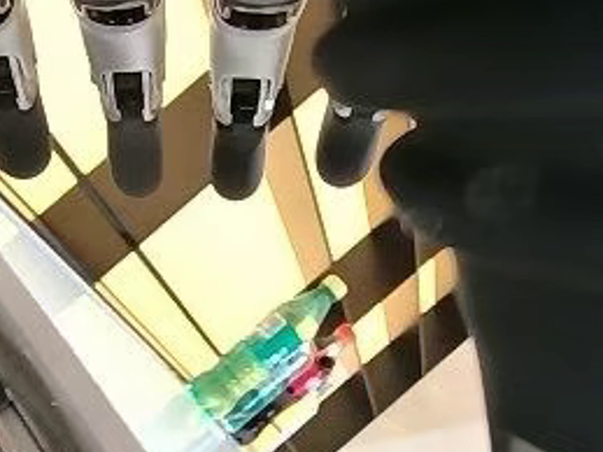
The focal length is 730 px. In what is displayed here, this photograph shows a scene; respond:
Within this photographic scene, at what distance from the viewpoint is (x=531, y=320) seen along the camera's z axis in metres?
0.066

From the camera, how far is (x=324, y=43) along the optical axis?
0.070 metres

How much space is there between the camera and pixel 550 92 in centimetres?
5.7

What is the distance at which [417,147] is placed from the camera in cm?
6.8

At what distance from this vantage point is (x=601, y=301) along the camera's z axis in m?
0.062

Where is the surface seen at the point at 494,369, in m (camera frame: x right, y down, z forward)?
(0.018, 0.014, 0.073)

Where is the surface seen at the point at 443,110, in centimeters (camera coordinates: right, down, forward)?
(1.1, -0.9, 6.2)

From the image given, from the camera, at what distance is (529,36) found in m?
0.057

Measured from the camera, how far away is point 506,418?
74 mm

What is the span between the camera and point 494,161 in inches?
2.48

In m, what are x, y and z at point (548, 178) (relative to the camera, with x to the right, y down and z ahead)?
(0.018, -0.003, 0.061)

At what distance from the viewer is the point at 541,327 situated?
0.217 ft
